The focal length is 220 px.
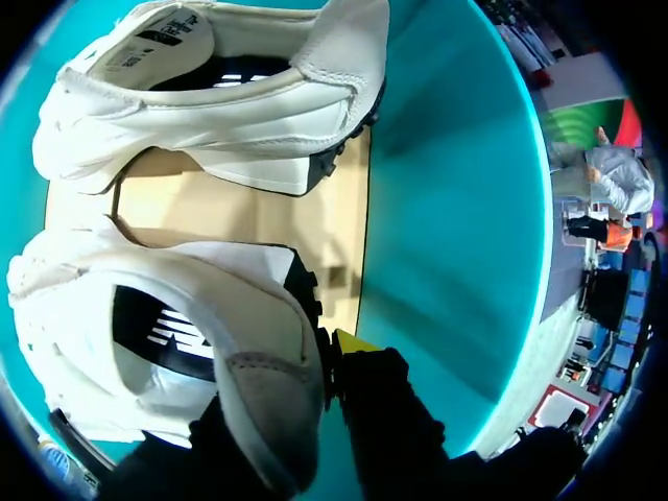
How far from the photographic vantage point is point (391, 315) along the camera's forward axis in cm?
12.6

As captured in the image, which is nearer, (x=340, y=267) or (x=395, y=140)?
(x=395, y=140)

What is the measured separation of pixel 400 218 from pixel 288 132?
7.9 cm

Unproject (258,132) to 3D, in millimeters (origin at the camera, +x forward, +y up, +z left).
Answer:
(80, 49, 28)

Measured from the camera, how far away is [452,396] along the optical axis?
0.221 feet

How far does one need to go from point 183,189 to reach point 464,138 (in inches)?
6.81

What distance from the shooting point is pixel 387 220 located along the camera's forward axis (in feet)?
0.452

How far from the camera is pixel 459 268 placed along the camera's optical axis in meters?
0.078

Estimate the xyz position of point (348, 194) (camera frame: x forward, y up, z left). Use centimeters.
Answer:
(16.0, 4.1, -1.7)

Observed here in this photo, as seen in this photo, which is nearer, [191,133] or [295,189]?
[191,133]

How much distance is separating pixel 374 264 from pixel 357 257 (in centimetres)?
1.7

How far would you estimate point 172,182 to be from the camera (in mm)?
129

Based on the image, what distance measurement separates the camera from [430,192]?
98 millimetres

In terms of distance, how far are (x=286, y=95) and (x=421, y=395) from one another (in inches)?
5.61

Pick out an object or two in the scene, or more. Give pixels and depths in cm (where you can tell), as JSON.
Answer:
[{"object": "shoe", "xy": [189, 314]}, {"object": "brown box floor", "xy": [241, 219], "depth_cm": 14.4}]

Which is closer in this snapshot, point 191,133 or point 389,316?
point 191,133

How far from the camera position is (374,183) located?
0.156 metres

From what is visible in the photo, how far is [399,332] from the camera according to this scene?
0.116 meters
